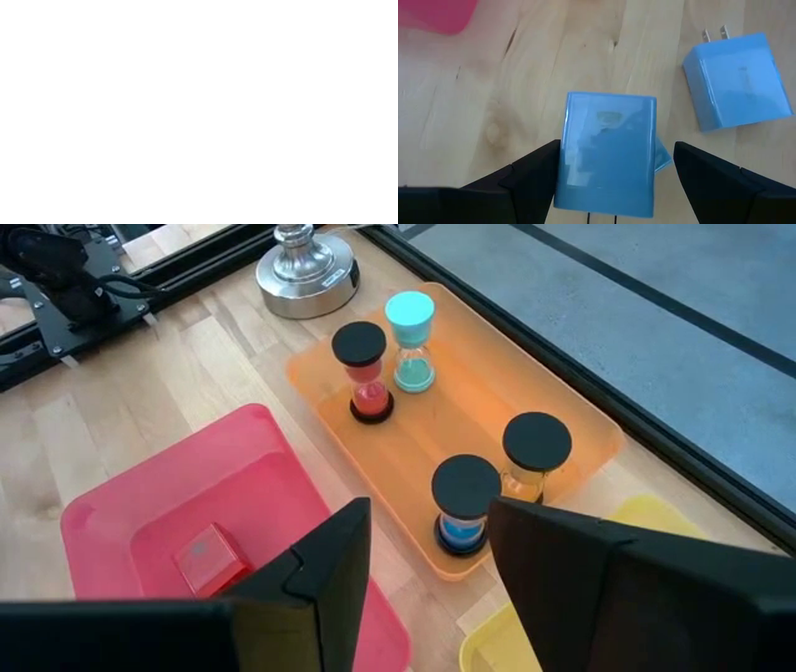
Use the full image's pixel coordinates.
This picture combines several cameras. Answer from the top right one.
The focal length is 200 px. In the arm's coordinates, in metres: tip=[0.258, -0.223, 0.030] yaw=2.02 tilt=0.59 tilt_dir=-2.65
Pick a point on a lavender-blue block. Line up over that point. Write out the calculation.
Lavender-blue block: pixel (606, 155)
Going straight down, the gripper lands at: (617, 148)
Error right in the image ~ -0.005 m
Error up in the image ~ -0.004 m
Image right, in the arm's axes = (cos(yaw), sin(yaw)) = (cos(2.02), sin(2.02)) = (-0.434, 0.901)
Image up, in the arm's axes = (-sin(yaw), cos(yaw)) = (-0.901, -0.434)
Move = error right * image right + error up * image up = -0.005 * (-0.434, 0.901) + (-0.004) * (-0.901, -0.434) = (0.006, -0.003) m
New position = tip + move = (0.258, -0.223) + (0.006, -0.003) = (0.264, -0.226) m
Length of the move = sqrt(0.006**2 + (-0.003)**2) = 0.007 m
Lined up before moving (within 0.02 m)? 0.007 < 0.02, so yes
